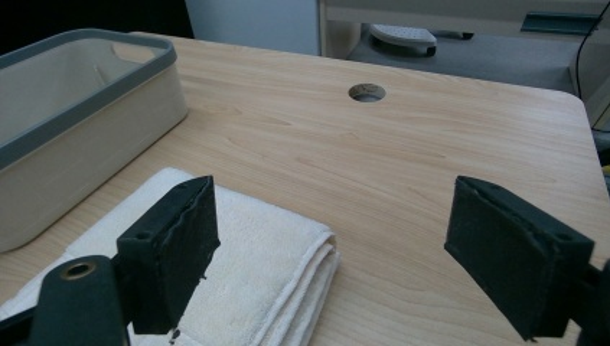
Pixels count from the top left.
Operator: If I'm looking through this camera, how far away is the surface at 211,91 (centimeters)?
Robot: 45 cm
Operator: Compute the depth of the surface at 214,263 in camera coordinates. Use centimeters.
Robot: 20 cm
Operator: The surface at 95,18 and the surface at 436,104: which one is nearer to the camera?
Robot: the surface at 436,104
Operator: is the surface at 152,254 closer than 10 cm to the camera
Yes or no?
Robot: yes
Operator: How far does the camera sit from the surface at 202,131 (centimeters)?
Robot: 38 cm
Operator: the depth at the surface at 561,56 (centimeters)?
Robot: 164 cm
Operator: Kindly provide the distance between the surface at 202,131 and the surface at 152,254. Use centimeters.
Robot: 34 cm
